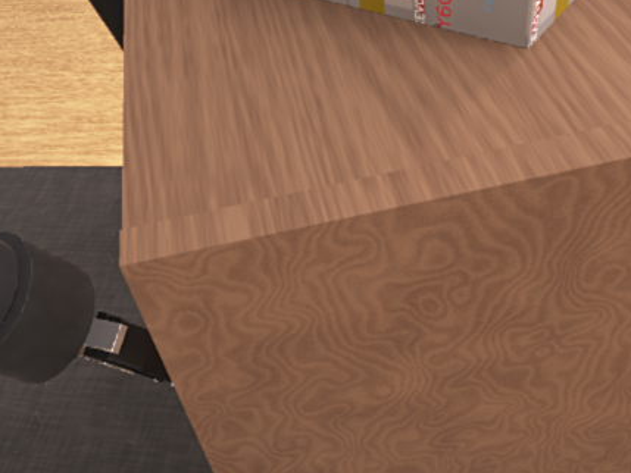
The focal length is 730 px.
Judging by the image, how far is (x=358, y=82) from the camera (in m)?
0.29

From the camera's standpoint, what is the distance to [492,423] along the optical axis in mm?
348

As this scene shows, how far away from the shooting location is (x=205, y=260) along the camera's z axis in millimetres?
239

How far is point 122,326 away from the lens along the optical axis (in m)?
0.42

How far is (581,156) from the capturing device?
0.805 feet

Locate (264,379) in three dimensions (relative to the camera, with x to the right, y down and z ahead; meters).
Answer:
(-0.021, 0.058, 0.291)

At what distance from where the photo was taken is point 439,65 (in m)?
0.29

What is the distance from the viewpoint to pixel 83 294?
43.3 cm

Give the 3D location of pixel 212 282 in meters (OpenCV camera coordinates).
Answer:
(-0.035, 0.016, 0.247)

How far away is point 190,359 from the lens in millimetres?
274

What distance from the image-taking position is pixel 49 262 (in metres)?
0.42

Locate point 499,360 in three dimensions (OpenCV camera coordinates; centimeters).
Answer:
(7.7, 5.2, 31.1)
